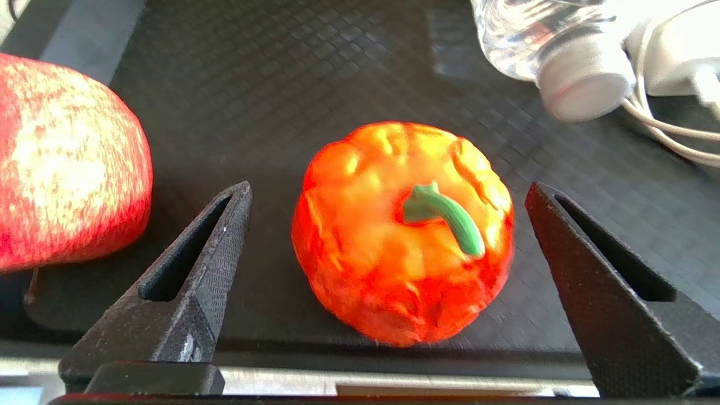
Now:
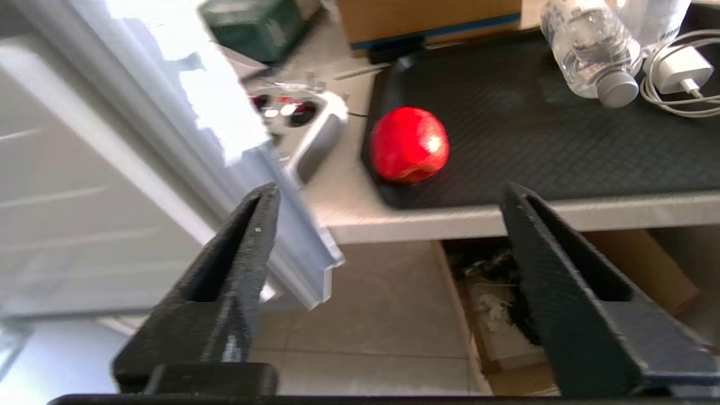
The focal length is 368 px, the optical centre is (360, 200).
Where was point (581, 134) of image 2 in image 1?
hidden
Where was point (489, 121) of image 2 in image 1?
[308, 99]
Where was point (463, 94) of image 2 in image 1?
[272, 22]
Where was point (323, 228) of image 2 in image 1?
out of view
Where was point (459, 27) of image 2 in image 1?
out of view
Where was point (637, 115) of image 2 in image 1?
[599, 138]
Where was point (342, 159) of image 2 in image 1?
out of view
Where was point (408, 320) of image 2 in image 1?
hidden
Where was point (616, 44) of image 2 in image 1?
out of view
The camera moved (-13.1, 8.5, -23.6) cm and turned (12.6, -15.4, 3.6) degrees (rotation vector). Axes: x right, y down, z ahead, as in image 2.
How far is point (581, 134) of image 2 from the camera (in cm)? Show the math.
In image 1: hidden, so can't triangulate
Depth by eye ~ 39.0 cm
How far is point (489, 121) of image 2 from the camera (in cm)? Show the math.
In image 1: (308, 99)
Lens distortion: small
Without the rotation = (308, 99) rotated by (-12.6, 15.4, -3.6) degrees = (404, 183)
Parallax in x = 404 - 489 = -85 px
Pixels from centre = 404 - 360 = 44 px
Depth = (focal length * move right - pixels from centre * move ahead) / parallax = (368 * (-13.1) - 44 * (-23.6)) / (-85) = (-4820.8 - (-1038.4)) / (-85) = -3782.4 / (-85) = 44.5 cm
